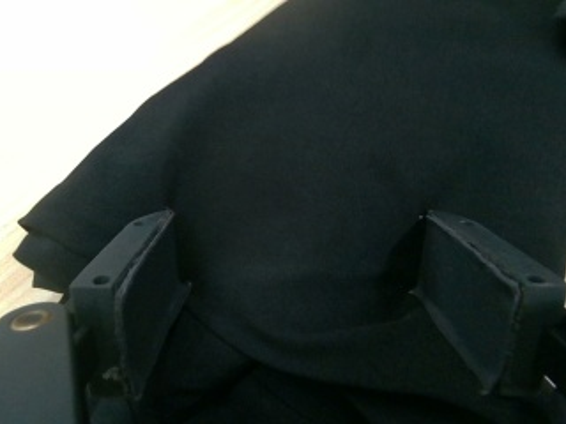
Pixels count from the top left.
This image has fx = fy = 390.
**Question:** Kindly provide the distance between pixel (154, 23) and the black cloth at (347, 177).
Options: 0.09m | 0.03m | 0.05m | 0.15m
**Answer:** 0.15m

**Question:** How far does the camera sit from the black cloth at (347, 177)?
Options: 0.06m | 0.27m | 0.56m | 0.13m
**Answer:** 0.13m

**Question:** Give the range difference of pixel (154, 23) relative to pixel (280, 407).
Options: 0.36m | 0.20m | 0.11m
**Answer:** 0.11m

